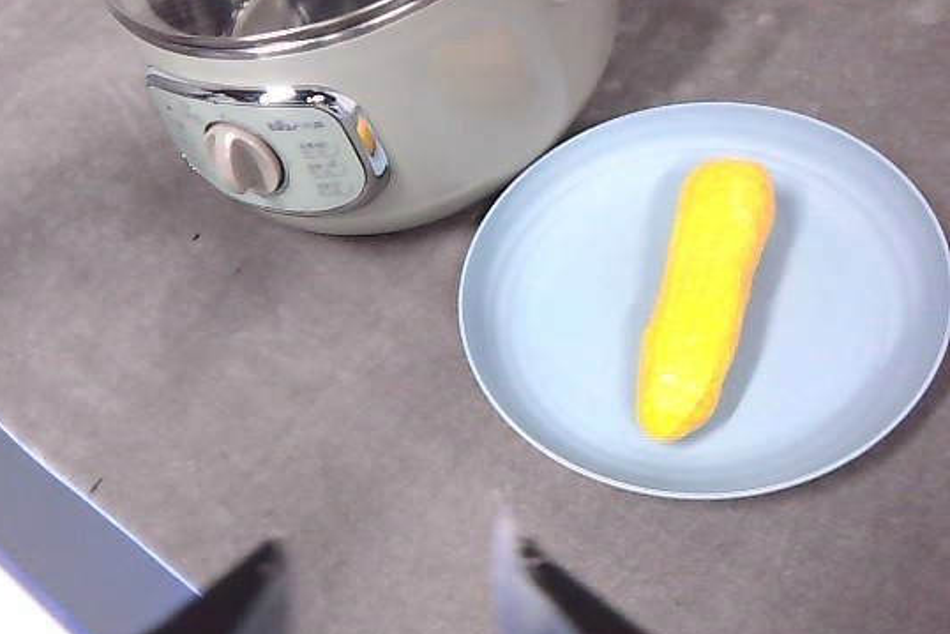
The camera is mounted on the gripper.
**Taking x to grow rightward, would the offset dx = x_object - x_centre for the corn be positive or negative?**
positive

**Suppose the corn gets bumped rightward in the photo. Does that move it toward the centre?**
no

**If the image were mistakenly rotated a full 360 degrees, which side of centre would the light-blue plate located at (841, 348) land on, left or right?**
right

